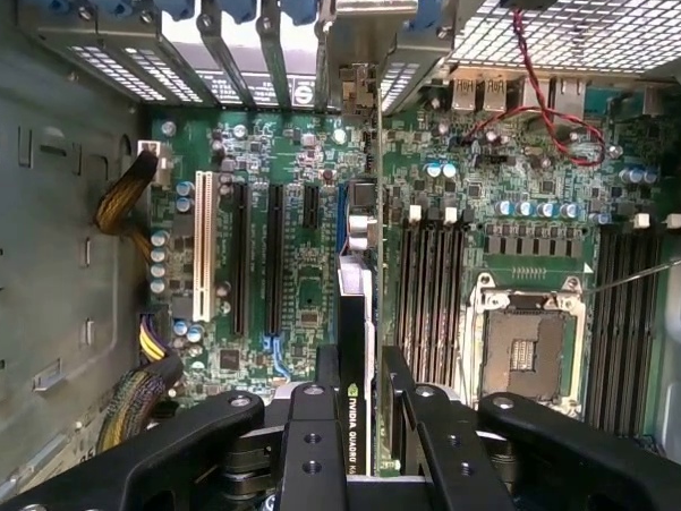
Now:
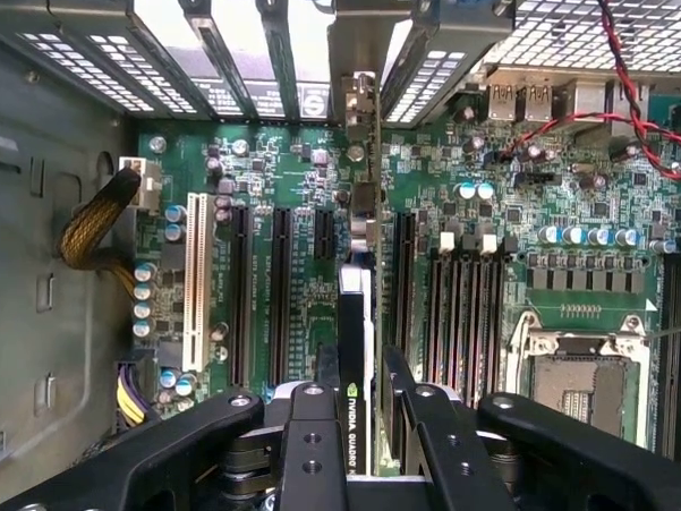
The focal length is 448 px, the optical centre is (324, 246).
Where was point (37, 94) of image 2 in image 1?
[76, 90]
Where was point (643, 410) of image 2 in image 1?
[578, 355]
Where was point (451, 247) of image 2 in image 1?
[418, 218]
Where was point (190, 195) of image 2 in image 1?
[198, 173]
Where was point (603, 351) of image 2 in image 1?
[546, 306]
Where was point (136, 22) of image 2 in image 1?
[162, 39]
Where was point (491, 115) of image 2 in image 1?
[454, 105]
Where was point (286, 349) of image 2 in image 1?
[279, 304]
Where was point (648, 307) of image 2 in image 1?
[586, 270]
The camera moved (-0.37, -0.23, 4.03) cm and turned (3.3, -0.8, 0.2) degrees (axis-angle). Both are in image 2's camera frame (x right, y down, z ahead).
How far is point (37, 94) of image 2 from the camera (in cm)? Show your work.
In image 1: (76, 90)
Lens distortion: small
Without the rotation = (76, 90) rotated by (-3.3, 0.8, -0.2) degrees = (88, 120)
Shift in x = 88 - 37 = 51 px
Pixels from centre = 88 - 324 = -236 px
Depth = (focal length × move right - pixels from centre × move ahead) / shift = (448 × (-0.37) - (-236) × 4.03) / 51 = (-165.76 - (-951.08)) / 51 = 785.32 / 51 = 15.4 cm
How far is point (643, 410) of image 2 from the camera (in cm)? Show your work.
In image 1: (578, 355)
Lens distortion: small
Without the rotation = (578, 355) rotated by (-3.3, 0.8, -0.2) degrees = (591, 383)
Shift in x = 591 - 643 = -52 px
Pixels from centre = 591 - 324 = 267 px
Depth = (focal length × move right - pixels from centre × move ahead) / shift = (448 × (-0.37) - 267 × 4.03) / (-52) = (-165.76 - 1076.01) / (-52) = -1241.77 / (-52) = 23.9 cm
